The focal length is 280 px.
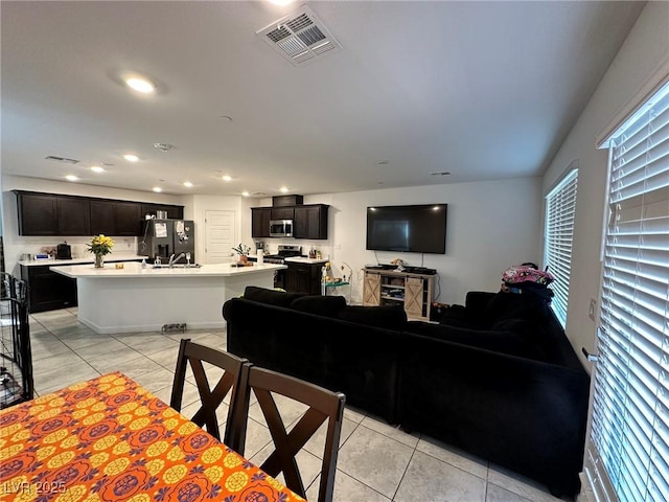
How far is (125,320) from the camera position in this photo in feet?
12.9

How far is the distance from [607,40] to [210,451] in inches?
98.1

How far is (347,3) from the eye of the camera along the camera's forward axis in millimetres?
1159

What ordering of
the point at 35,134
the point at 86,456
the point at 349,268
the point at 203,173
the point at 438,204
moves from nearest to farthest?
1. the point at 86,456
2. the point at 35,134
3. the point at 203,173
4. the point at 438,204
5. the point at 349,268

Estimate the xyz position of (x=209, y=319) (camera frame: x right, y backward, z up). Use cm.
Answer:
(-189, -418, -103)

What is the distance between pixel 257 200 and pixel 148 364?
524 centimetres

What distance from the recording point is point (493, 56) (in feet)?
4.85

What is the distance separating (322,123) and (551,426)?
262 cm

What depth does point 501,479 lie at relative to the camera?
1.69 metres

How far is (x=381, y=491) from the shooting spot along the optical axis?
1.60m

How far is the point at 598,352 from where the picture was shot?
1384mm

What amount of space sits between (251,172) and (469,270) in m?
4.15

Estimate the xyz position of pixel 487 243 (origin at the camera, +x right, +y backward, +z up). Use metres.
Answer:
(2.71, -4.91, 0.14)

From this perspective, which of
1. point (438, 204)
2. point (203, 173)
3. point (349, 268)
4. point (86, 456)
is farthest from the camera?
point (349, 268)

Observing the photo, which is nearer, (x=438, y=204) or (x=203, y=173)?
(x=203, y=173)

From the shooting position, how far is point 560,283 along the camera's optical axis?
2662 mm

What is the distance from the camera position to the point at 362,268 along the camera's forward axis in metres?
6.19

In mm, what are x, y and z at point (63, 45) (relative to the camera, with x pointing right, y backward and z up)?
(-1419, -1449, 1074)

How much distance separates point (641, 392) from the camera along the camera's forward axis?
996mm

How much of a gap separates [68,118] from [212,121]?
1238 millimetres

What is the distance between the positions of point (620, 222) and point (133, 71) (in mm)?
2699

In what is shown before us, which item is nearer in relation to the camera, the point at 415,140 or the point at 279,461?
the point at 279,461
